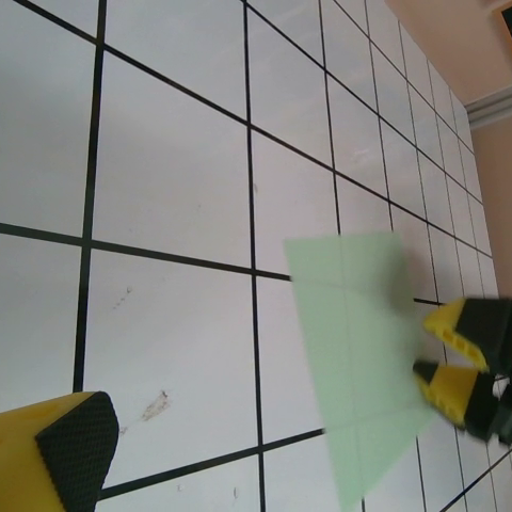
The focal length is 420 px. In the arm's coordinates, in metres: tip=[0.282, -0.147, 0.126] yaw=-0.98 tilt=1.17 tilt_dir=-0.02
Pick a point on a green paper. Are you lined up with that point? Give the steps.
Green paper: at (361, 328)
Going straight down, the gripper lands at: (68, 417)
Gap right in the picture: about 0.214 m
Gap up in the picture: about 0.073 m
Picture right, in the arm's axes = (cos(yaw), sin(yaw)) = (cos(-0.98), sin(-0.98)) = (0.557, -0.830)
Picture up, in the arm's axes = (-sin(yaw), cos(yaw)) = (0.830, 0.557)
Move = gap right * picture right + gap up * picture up = 0.214 * (0.557, -0.830) + 0.073 * (0.830, 0.557) = (0.180, -0.137) m
Target = tip + move = (0.282, -0.147) + (0.180, -0.137) = (0.462, -0.284) m
Distance to move = sqrt(0.180^2 + (-0.137)^2) = 0.226 m
Lined up (within 0.02 m)? 0.226 >= 0.02, so no
